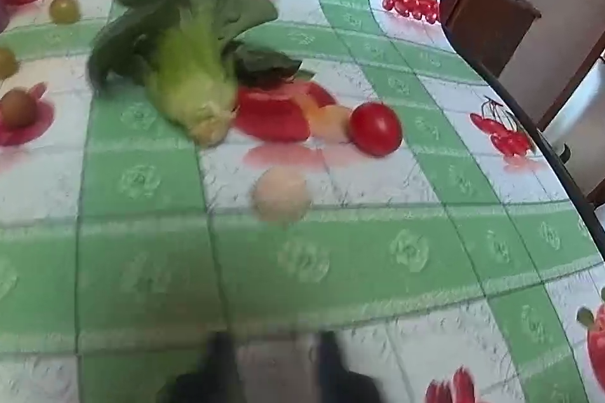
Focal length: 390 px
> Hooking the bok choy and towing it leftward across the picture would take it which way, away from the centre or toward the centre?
away from the centre
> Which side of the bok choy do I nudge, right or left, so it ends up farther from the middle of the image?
right
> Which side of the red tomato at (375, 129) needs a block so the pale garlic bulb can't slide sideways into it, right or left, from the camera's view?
left
